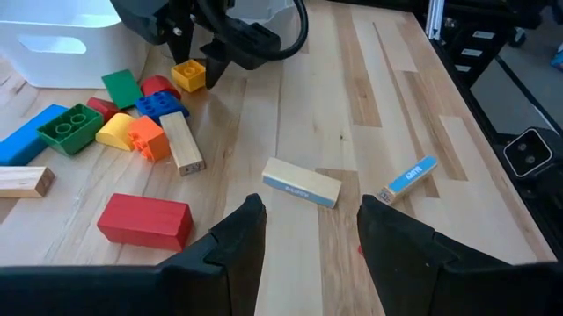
Seen from the wrist camera, if the arm fetches the red block seen at x=147, y=222 and brings it back to the gripper's starting point, is the trip back a move to the left?
No
To put the white plastic tub seen at x=69, y=44 at the image centre by sliding the object itself, should it move right or left?
Right
Would lifting the orange brick seen at x=147, y=135 straight up in the picture leave it on the right side of the image?
No
Which side of the orange brick seen at x=147, y=135, left or right from the camera's view, is farther from the blue block seen at x=24, y=145 for a hand to reach in?
Right
Which of the red block seen at x=147, y=222 or the blue block seen at x=24, y=145 would come nearer the other if slid leftward in the camera's view?
The red block
